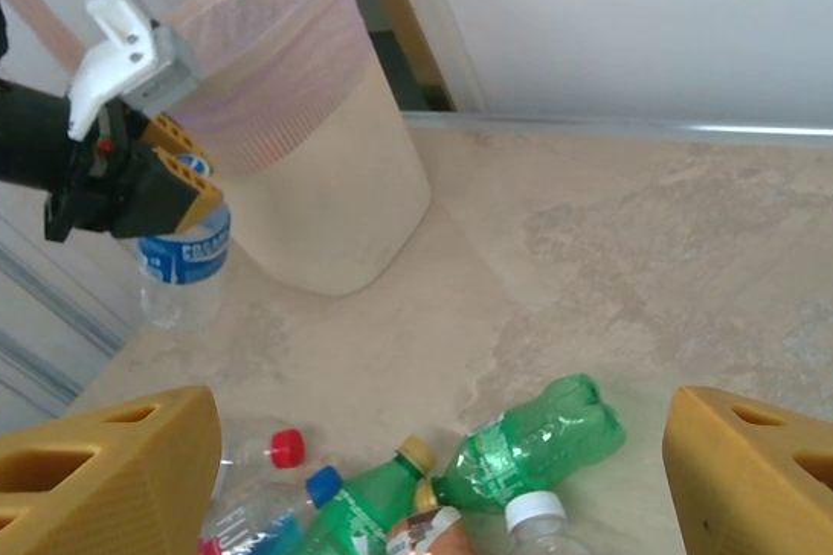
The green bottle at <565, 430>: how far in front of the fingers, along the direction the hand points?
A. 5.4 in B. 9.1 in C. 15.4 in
B. 9.1 in
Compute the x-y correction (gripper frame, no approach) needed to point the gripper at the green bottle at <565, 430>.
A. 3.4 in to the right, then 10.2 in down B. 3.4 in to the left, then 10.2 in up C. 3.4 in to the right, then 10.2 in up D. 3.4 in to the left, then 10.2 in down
A. 3.4 in to the right, then 10.2 in down
